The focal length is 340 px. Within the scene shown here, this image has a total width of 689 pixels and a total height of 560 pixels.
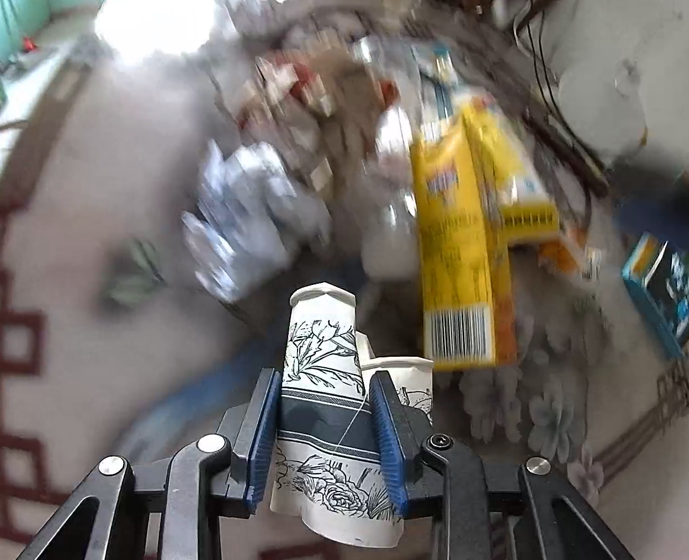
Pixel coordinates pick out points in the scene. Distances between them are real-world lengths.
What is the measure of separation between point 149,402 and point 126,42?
1.180ft

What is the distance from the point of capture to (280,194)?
14.1 centimetres

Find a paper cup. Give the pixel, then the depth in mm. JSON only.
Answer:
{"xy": [323, 366], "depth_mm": 98}

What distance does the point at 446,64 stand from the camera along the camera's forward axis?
13.16 inches

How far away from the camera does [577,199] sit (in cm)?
35.0

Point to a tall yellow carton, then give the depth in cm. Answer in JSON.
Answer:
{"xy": [455, 256], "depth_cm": 14.7}

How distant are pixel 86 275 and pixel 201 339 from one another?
0.271 ft

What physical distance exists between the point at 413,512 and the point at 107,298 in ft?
0.59

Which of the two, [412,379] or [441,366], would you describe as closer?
[412,379]

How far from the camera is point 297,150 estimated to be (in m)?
0.14

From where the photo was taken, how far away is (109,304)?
0.508 feet

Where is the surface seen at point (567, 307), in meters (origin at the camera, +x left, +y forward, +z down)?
(-0.207, 0.264, 0.024)

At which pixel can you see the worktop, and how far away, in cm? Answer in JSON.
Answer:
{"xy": [69, 190], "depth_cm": 16.9}

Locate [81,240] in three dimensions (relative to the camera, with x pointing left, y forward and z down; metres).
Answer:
(0.160, 0.161, -0.026)

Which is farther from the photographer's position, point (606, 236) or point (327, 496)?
point (606, 236)

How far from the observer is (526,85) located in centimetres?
45.8

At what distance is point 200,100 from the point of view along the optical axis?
229mm

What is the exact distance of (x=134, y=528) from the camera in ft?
0.16

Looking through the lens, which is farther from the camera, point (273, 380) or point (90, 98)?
point (90, 98)

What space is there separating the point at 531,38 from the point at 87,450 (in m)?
1.05
